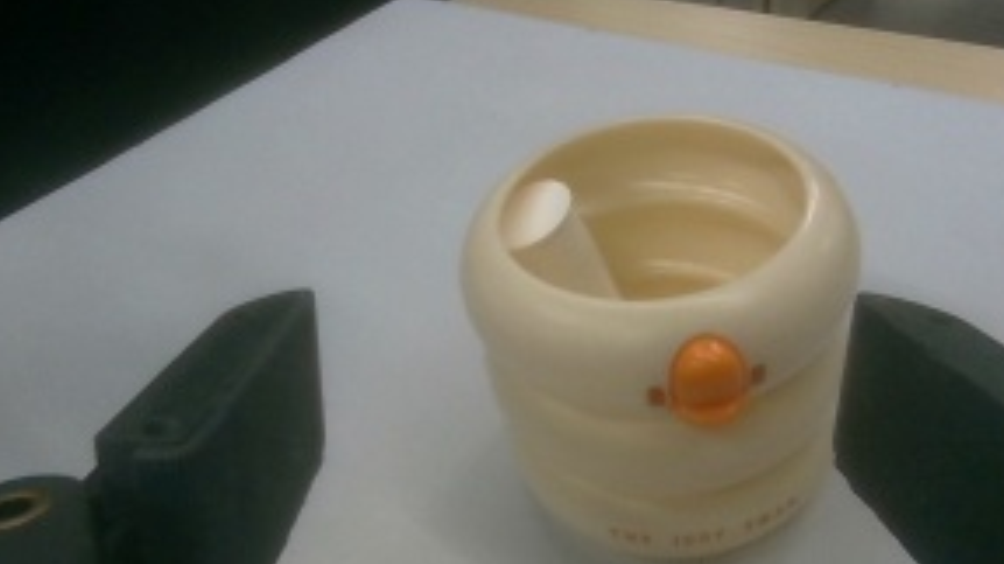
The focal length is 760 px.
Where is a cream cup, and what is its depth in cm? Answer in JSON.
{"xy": [662, 267], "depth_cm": 26.1}
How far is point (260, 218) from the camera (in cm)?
41.5
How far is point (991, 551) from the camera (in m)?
0.07
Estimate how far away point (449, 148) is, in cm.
43.4
